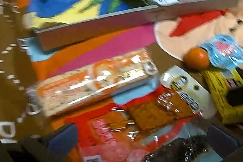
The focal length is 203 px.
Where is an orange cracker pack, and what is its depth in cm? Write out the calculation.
Position in the image: (95, 82)
Opposite edges: (90, 64), (102, 98)
Size in the image = sqrt((102 - 90)**2 + (98 - 64)**2) = 36 px
Real size ~ 3.6 cm
Distance from the camera = focal length * real size / size in the image = 203 * 3.6 / 36 = 20.3 cm
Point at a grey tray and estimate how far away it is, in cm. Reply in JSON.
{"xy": [141, 17], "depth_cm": 27.3}
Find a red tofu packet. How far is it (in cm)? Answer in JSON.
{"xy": [120, 131], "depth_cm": 19.5}
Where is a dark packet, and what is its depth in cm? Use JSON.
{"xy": [174, 154], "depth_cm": 16.6}
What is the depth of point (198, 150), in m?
0.173
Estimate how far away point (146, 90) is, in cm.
23.5
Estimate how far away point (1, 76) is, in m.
0.171
